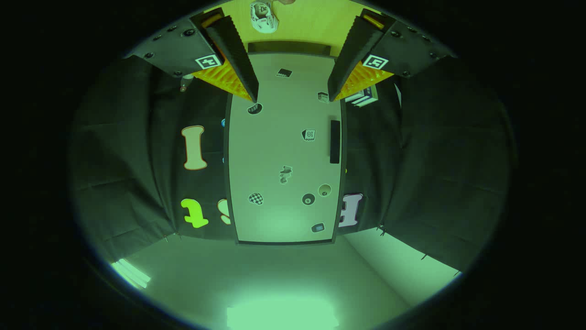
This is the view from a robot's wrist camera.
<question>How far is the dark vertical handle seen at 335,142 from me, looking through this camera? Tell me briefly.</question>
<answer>Somewhere near 434 mm.</answer>
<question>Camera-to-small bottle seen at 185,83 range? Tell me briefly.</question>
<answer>Estimated at 681 mm.</answer>
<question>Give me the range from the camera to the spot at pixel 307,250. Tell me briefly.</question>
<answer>Approximately 1923 mm.</answer>
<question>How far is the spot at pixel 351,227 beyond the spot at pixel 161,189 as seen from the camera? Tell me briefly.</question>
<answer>The spot at pixel 351,227 sits 331 mm further back.</answer>
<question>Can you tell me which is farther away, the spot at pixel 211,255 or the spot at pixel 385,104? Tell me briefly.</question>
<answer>The spot at pixel 211,255 is further.</answer>
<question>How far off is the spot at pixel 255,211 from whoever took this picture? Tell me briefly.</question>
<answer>Its depth is about 445 mm.</answer>
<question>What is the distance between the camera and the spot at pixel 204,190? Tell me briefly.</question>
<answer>890 mm.</answer>
